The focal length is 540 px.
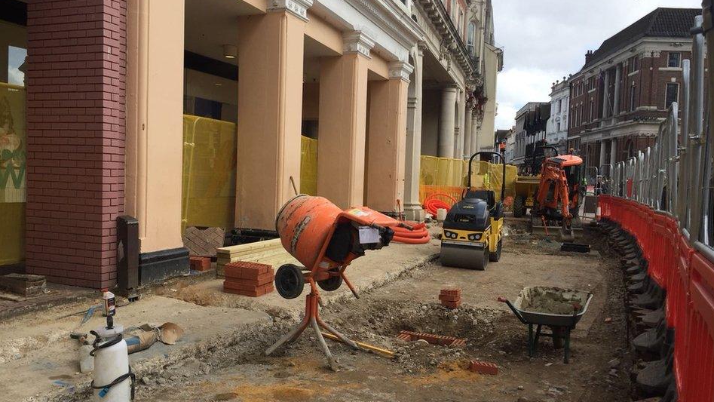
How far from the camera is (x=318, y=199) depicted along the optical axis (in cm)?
526

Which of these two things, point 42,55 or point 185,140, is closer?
point 42,55

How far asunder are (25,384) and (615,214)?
1670 centimetres

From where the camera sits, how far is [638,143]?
5226 cm

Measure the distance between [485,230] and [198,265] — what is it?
5722mm

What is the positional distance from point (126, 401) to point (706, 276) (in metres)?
3.49

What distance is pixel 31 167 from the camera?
6173 mm

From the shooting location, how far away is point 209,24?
10110 millimetres

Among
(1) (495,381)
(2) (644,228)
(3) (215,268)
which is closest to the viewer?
(1) (495,381)

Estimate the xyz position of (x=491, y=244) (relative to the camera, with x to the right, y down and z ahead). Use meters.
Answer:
(2.88, 0.94, 11.71)

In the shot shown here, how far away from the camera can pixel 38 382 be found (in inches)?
149

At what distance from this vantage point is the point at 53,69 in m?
6.00

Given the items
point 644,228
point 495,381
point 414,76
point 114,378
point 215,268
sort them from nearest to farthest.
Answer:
point 114,378
point 495,381
point 215,268
point 644,228
point 414,76

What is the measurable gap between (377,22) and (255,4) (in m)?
5.07

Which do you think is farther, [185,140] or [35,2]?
[185,140]

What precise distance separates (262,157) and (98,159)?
11.5 ft

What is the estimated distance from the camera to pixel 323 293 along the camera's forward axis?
702cm

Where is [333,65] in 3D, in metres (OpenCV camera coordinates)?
(-0.53, -3.07, 12.32)

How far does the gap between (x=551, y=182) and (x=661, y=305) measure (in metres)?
11.4

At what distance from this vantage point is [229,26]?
1020 cm

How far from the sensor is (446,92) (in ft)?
84.8

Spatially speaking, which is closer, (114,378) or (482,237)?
(114,378)

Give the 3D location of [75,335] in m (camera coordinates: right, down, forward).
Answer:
(-2.41, 1.15, 4.66)
